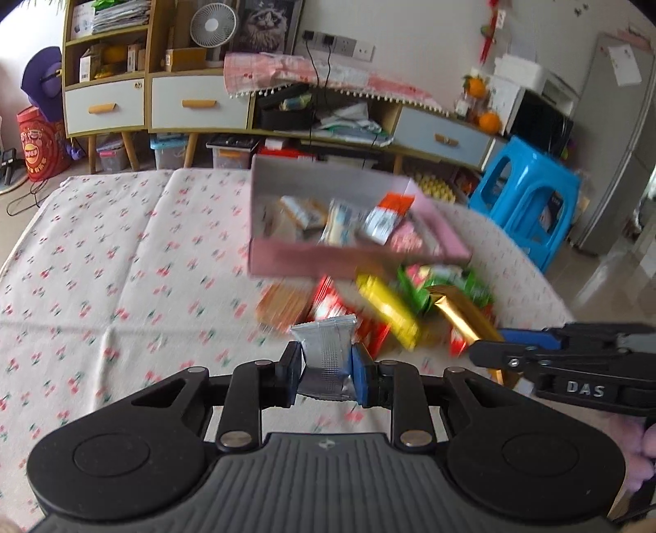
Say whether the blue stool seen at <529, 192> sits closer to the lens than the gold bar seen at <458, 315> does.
no
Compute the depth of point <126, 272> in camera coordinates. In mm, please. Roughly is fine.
260 millimetres
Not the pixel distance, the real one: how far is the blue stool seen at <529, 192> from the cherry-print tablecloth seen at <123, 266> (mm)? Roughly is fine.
1119 millimetres
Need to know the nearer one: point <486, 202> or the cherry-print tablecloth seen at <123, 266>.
the cherry-print tablecloth seen at <123, 266>
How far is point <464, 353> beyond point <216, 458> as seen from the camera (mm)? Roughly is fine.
231 millimetres
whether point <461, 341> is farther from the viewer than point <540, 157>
no
